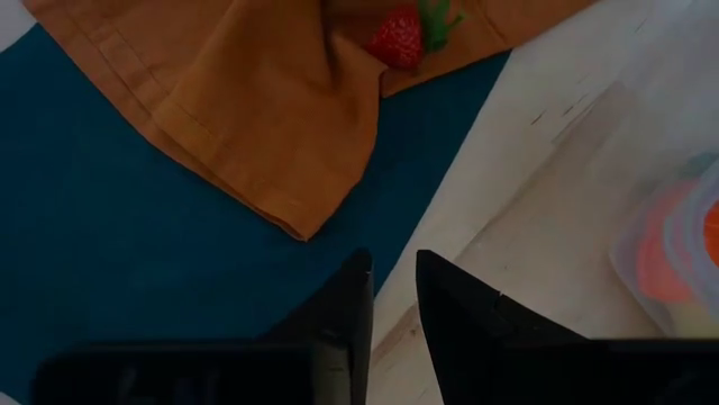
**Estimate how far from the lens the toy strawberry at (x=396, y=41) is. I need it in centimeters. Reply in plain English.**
In camera coordinates, the toy strawberry at (x=396, y=41) has a depth of 19.7 cm.

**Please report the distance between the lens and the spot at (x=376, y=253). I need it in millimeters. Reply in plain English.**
In this image, the depth of the spot at (x=376, y=253) is roughly 195 mm.

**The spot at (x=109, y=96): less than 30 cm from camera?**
Yes

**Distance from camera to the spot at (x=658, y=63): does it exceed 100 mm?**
Yes

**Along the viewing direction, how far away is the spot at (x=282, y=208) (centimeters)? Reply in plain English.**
The estimated depth of the spot at (x=282, y=208) from the camera is 18.5 cm.

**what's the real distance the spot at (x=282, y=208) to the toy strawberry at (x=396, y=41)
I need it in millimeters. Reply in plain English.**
The actual distance between the spot at (x=282, y=208) and the toy strawberry at (x=396, y=41) is close to 109 mm.

